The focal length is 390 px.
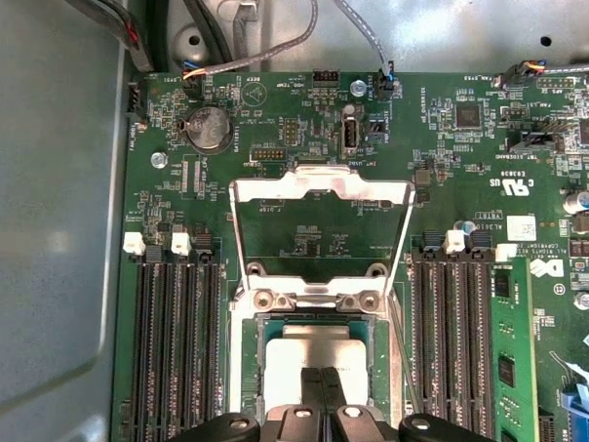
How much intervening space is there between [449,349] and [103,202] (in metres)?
0.166

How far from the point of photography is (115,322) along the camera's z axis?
177 millimetres

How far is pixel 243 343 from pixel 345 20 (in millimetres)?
173

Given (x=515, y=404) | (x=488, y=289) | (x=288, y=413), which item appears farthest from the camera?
(x=488, y=289)

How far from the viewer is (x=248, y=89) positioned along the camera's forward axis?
188 mm

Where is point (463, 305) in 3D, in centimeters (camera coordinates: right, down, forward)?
(7.5, 3.8, 16.9)

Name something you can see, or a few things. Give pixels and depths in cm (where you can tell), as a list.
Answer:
- socket [260, 363]: 17.0 cm
- motherboard [277, 130]: 18.6 cm
- cpu cover [321, 185]

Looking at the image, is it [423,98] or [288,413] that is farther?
[423,98]

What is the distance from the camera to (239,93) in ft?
0.618

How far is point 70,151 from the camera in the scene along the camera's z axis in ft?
0.481

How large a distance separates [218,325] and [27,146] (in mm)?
101

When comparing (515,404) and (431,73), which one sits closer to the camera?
(515,404)

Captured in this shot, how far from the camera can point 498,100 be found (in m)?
0.184

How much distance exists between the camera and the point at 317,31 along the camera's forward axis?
20.6 cm

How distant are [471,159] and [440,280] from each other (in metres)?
0.060

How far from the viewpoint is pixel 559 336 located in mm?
171

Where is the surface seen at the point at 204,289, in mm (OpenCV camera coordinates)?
(-41, 31, 175)

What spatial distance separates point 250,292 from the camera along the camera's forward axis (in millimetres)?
169
